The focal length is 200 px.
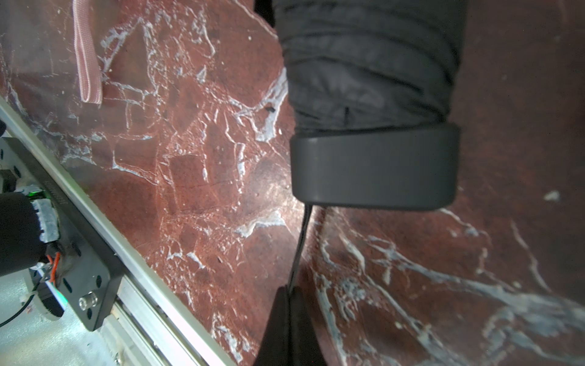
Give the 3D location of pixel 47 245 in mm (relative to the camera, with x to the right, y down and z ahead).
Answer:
(-206, 53, 175)

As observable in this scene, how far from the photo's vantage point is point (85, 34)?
0.14 meters

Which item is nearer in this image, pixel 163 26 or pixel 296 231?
pixel 296 231

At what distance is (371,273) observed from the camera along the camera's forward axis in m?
0.09

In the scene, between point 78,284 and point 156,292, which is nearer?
point 156,292

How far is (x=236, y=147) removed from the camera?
112mm

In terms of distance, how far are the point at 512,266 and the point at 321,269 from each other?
70 millimetres

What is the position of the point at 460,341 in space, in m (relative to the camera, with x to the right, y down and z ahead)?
(0.068, 0.059, 0.081)

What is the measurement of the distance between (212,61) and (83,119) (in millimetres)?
136

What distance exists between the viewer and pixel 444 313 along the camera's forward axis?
8.2 centimetres

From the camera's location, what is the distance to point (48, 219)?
17.2 cm

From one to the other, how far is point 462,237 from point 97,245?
23.7cm

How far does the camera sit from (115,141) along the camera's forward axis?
0.15m

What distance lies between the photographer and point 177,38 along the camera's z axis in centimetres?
12.1

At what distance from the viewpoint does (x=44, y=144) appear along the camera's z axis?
197mm

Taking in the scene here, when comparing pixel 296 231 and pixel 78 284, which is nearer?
pixel 296 231

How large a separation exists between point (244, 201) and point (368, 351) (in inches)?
3.55
